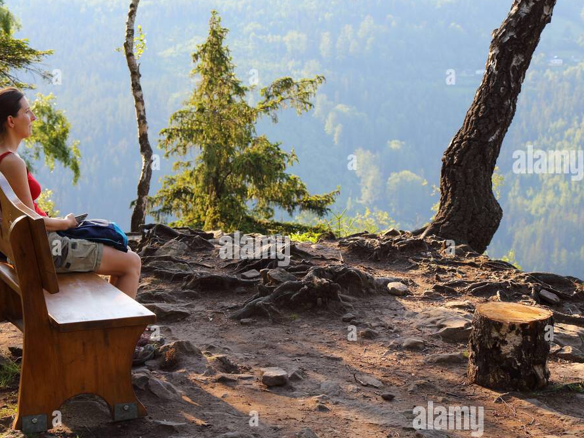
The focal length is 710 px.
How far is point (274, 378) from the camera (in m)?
4.67
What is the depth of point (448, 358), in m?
5.23
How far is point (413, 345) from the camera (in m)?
5.55
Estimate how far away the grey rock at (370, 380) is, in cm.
485.5
